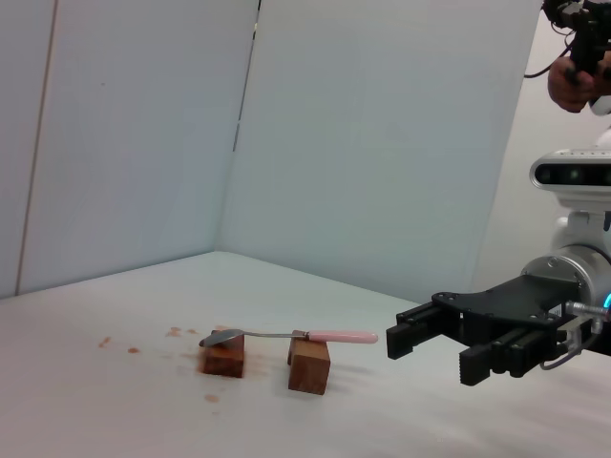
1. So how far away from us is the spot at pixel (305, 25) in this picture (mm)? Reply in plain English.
Along the camera's viewing axis, the spot at pixel (305, 25) is 852 mm out.
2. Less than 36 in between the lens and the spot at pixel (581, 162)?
Yes.
